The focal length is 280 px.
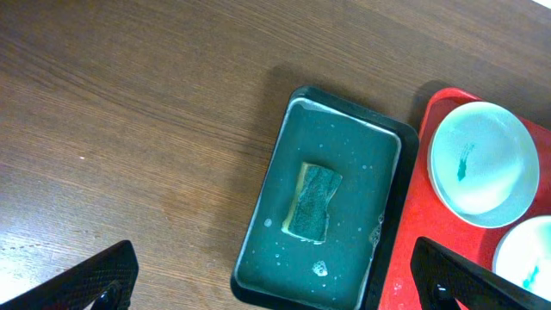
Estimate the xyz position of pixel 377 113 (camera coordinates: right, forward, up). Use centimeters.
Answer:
(13.8, 38.1, 5.8)

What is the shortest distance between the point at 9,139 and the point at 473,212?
0.628 m

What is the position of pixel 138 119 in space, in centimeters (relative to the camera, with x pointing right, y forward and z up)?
(-17.5, 35.1, 4.6)

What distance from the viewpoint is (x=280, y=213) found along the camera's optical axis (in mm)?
366

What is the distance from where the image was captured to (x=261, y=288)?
13.88 inches

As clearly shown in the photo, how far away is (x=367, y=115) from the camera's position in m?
0.386

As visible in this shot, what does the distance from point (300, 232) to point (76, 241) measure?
0.881ft

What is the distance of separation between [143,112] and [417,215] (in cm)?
40.6

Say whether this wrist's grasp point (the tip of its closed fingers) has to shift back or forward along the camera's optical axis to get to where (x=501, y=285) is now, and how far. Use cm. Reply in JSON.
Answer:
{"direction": "back", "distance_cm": 2.8}

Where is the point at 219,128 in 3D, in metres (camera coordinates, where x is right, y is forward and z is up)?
(-0.076, 0.369, 0.036)

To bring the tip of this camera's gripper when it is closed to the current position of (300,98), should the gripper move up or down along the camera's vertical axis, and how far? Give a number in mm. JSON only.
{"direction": "up", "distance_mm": 112}

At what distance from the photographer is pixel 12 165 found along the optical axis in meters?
0.320

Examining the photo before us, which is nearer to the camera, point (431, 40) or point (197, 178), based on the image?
point (197, 178)

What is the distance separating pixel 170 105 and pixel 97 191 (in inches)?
5.35

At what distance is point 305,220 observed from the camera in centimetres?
36.3

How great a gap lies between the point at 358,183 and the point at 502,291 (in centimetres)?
33.3

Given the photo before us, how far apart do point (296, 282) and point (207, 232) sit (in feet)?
0.431

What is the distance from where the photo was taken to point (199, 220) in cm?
35.3

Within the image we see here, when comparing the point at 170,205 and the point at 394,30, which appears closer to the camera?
the point at 170,205

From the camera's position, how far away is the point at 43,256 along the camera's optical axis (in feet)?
1.040

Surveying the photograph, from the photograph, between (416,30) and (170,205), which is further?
(416,30)

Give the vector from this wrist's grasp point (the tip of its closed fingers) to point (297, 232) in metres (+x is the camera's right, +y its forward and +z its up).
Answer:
(0.028, 0.266, -0.065)

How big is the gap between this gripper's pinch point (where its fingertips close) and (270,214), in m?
0.272

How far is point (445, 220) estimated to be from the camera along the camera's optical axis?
0.415 meters

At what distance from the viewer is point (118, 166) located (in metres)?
0.341
